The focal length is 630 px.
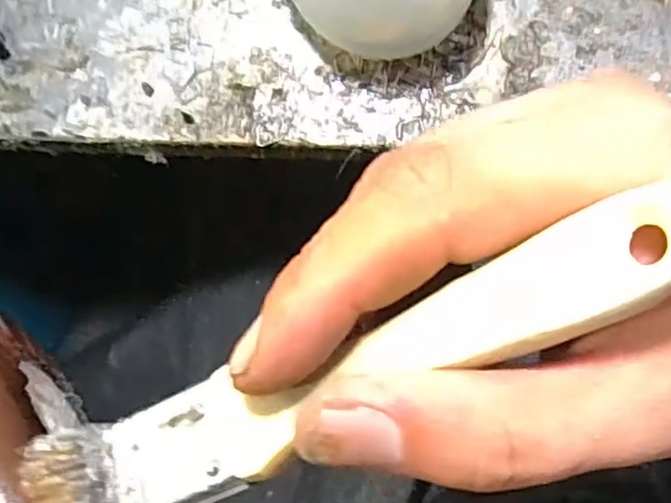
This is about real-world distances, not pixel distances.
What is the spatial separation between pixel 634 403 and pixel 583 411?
11 millimetres

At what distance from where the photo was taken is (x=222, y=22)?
335mm

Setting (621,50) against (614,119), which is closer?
(614,119)

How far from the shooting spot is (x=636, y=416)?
10.4 centimetres

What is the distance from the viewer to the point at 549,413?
101 millimetres

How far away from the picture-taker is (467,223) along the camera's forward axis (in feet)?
0.333

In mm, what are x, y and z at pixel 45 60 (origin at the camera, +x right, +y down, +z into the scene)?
(-124, -83, 341)

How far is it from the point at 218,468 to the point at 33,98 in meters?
0.264

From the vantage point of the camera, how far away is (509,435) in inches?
3.92

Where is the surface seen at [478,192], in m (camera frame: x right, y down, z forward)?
(0.024, -0.009, 0.101)

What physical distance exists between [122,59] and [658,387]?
0.299 metres

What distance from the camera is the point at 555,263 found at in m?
0.101

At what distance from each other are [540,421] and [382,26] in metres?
0.224

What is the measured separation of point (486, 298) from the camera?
105 millimetres

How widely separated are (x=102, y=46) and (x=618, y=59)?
24.6 centimetres

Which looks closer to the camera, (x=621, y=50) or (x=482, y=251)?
(x=482, y=251)

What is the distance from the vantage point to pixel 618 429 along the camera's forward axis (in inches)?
4.05

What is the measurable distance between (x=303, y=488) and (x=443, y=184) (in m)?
0.365

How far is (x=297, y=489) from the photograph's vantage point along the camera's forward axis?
42.6 centimetres

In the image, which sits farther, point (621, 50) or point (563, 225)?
point (621, 50)

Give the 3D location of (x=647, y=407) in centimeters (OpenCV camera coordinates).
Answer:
(5.7, 2.8, 10.4)
